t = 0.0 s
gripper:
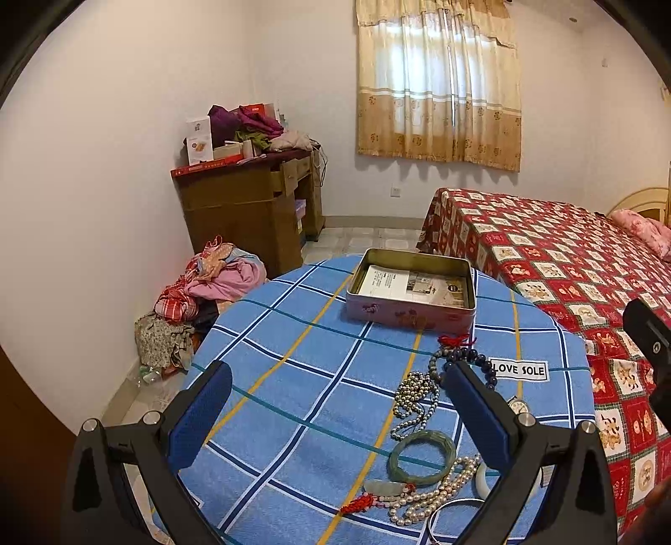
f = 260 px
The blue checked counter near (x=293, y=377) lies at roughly 30.9 cm from the camera.
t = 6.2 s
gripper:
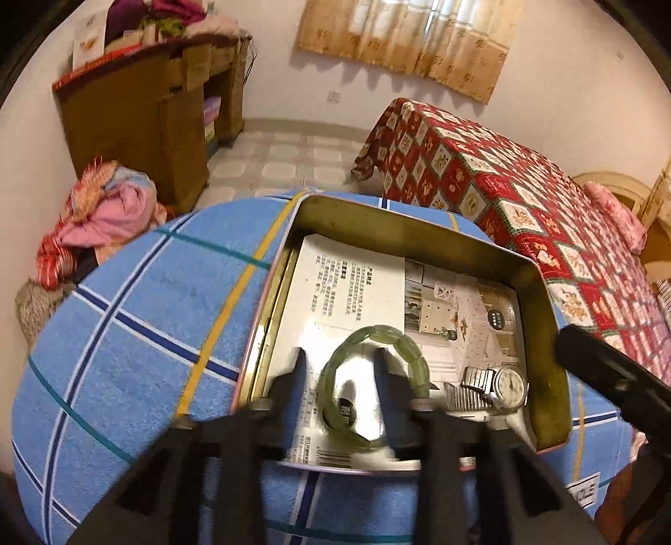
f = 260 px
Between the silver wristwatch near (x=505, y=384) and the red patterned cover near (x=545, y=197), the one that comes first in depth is the silver wristwatch.
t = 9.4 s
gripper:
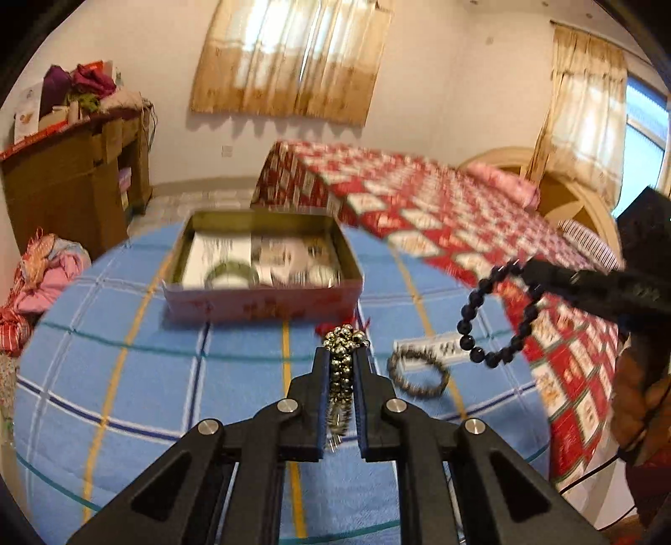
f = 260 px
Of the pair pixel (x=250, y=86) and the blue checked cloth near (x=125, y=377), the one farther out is pixel (x=250, y=86).
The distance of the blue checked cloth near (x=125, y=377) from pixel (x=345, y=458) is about 19.7 cm.
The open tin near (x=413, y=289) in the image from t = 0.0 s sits 45.7 cm from the camera.
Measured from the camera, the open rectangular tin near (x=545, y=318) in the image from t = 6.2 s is 15.3 cm away.
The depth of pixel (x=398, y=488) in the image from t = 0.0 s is 18.2 cm.
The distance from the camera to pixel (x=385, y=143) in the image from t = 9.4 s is 227.6 cm.
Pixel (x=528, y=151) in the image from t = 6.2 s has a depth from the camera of 99.1 cm.
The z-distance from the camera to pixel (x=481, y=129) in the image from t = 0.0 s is 164.0 cm.
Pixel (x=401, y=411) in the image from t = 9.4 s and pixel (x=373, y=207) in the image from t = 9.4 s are 57.1 cm apart.
